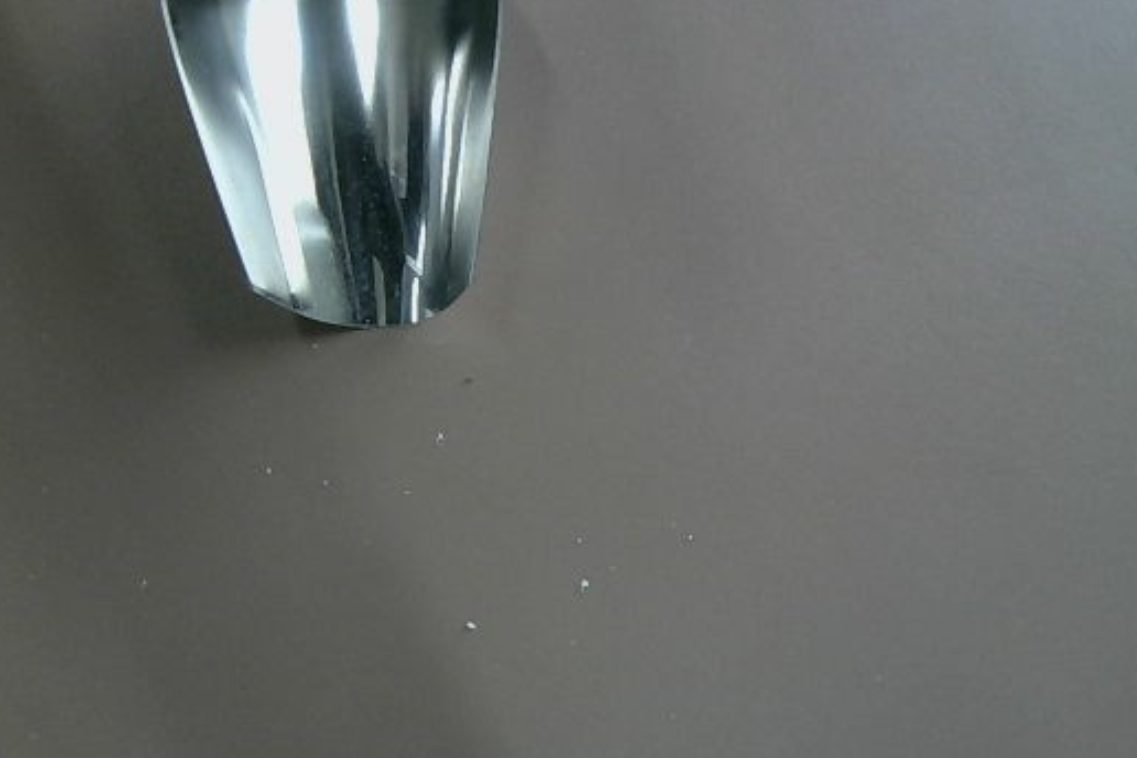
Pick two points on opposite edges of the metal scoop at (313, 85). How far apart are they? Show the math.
Actual size ≈ 8.9 cm
Endpoints: (183, 85), (494, 85)
Apparent size = 494 − 183 = 311 px
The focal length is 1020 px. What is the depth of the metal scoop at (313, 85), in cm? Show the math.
Distance = focal length × actual size ÷ apparent size = 1020 × 8.9 ÷ 311 = 29.2 cm
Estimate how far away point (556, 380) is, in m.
0.334
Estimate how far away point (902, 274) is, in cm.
33.7
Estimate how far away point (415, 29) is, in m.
0.303
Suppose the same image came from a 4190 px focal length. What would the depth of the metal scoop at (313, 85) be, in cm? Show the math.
Distance = focal length × actual size ÷ apparent size = 4190 × 8.9 ÷ 311 = 119.9 cm
